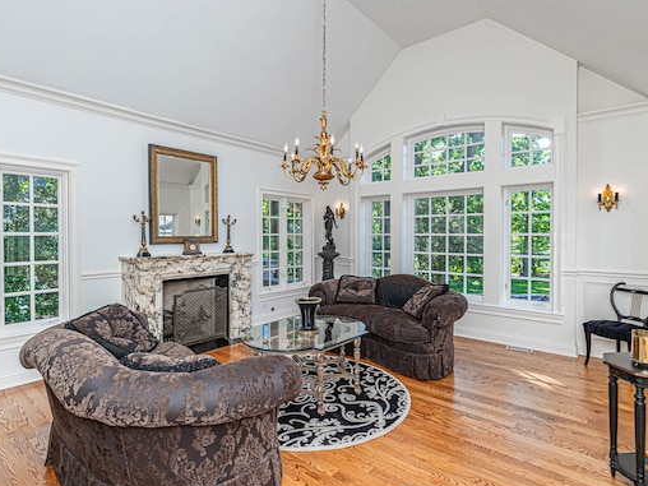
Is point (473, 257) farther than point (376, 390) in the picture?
Yes

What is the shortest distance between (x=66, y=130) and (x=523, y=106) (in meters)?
5.78

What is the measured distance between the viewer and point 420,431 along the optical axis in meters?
3.02

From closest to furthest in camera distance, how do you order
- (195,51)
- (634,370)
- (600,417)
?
(634,370), (600,417), (195,51)

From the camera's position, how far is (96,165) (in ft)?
14.2

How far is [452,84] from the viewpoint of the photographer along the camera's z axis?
5834 mm

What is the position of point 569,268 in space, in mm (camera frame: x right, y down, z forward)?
(3218, 334, 5066)

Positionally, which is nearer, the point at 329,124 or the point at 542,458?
the point at 542,458

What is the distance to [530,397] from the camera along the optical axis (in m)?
3.68

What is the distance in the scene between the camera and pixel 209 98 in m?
5.04

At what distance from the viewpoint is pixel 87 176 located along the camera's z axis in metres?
4.24

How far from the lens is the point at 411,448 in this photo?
279 centimetres

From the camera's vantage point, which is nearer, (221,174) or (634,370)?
(634,370)

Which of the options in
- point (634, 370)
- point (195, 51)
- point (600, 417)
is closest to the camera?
point (634, 370)

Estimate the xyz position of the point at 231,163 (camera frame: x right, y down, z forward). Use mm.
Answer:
(-1472, -1251, 5888)

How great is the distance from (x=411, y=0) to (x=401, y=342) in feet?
14.4

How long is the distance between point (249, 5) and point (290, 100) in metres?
1.70

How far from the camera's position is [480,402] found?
355 centimetres

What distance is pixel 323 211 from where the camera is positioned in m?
7.50

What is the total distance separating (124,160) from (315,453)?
398cm

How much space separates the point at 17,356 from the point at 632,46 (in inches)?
270

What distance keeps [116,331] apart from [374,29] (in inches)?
209

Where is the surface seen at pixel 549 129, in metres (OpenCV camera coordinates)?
(3.05, -1.54, 5.21)
